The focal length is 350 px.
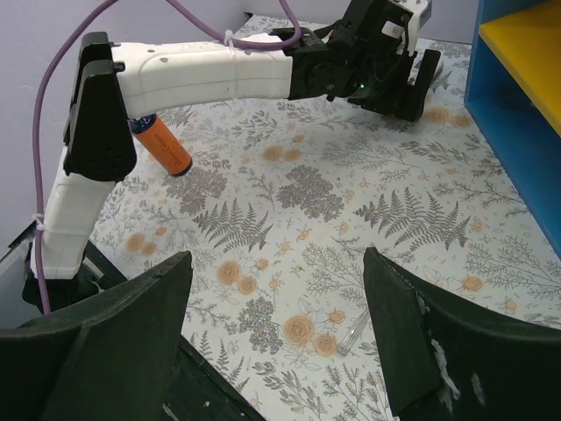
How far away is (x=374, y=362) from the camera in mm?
410

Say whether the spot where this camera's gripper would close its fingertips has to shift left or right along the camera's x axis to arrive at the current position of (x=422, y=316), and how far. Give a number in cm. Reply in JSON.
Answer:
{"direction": "right", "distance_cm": 3.7}

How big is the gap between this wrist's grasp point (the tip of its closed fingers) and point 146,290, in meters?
0.063

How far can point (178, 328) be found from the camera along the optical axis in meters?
0.128

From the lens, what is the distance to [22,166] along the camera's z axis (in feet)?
2.251

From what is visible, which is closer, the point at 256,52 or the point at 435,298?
the point at 435,298

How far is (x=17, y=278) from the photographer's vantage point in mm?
693

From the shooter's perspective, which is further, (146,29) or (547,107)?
(146,29)

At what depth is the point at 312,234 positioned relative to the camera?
0.527 metres

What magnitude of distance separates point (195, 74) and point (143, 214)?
0.392 meters

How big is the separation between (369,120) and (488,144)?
192 millimetres

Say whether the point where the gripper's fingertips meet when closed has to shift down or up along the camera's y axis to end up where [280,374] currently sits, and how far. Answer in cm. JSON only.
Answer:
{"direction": "down", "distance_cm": 18.5}

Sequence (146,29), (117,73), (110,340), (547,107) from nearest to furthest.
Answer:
(110,340), (117,73), (547,107), (146,29)

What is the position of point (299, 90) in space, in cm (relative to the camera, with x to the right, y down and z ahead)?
(2.2, -14.4, 40.1)

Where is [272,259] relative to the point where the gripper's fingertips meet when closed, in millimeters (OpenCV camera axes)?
(-12, 49, 377)

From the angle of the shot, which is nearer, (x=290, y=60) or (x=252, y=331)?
(x=290, y=60)

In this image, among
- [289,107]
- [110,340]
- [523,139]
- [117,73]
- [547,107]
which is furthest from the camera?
[289,107]

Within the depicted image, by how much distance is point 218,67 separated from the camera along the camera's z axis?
1.156 ft

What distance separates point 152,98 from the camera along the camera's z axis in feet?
1.138

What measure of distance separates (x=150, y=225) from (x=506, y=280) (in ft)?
1.869

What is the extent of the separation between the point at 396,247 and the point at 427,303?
406 mm

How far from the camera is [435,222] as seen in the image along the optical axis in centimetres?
47.6

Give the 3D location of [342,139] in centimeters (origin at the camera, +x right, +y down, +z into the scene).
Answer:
(10.8, -13.2, 60.6)

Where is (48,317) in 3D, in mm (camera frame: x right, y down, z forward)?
(-53, 23, 78)

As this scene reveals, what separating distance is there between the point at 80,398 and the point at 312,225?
475 millimetres

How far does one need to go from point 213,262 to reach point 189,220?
0.348 feet

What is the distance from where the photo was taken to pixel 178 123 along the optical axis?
78.4cm
